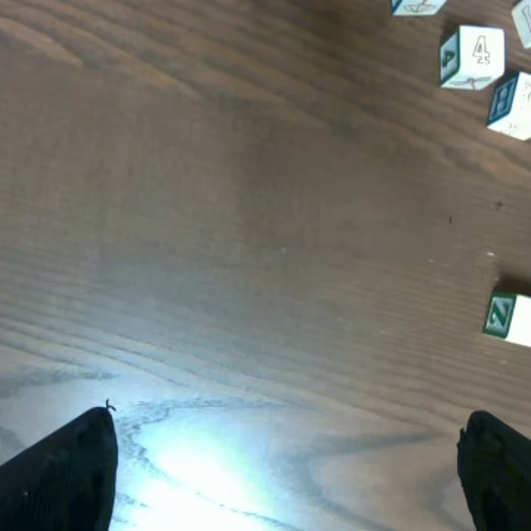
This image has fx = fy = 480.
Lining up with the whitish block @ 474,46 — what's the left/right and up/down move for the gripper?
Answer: right by 0.116m; up by 0.065m
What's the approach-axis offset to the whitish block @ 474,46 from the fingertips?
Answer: 0.258m
